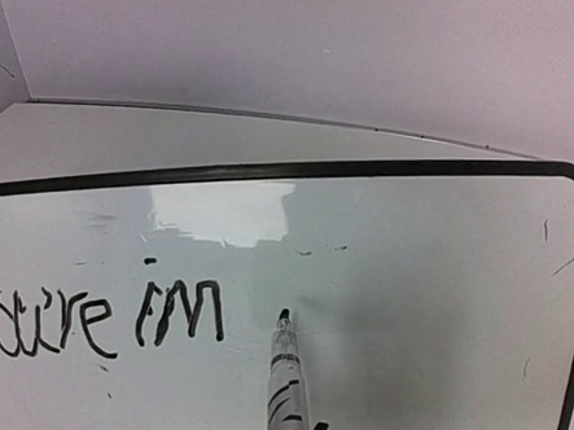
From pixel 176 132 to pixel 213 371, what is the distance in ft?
1.571

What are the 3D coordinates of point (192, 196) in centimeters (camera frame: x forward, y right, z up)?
(15.6, -3.3, 0.7)

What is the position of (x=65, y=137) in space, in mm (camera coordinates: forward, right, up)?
(619, -337, 120)

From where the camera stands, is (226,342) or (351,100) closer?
(226,342)

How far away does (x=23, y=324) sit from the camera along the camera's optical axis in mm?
171

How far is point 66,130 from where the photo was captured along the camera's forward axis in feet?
2.101

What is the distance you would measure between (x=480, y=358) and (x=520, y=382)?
0.022 metres

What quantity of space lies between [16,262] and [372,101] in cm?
51.4

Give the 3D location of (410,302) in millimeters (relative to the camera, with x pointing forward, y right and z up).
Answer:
(154, 44, -31)

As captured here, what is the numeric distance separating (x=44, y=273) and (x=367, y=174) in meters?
0.135

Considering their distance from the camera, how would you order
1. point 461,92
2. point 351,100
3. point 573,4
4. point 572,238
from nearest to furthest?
1. point 572,238
2. point 573,4
3. point 461,92
4. point 351,100

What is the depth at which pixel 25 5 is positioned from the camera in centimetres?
67.3

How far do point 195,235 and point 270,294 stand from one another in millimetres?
34

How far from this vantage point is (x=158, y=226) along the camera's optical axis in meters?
0.158

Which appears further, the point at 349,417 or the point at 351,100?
the point at 351,100

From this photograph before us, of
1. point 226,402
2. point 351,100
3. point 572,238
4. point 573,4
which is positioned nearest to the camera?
point 572,238

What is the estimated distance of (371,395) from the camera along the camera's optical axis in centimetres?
16.0

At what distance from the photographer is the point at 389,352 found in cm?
15.7

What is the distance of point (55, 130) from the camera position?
644mm

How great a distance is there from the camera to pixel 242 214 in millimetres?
155

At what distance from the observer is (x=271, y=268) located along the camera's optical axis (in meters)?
0.157

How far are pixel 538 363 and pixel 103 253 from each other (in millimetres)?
176
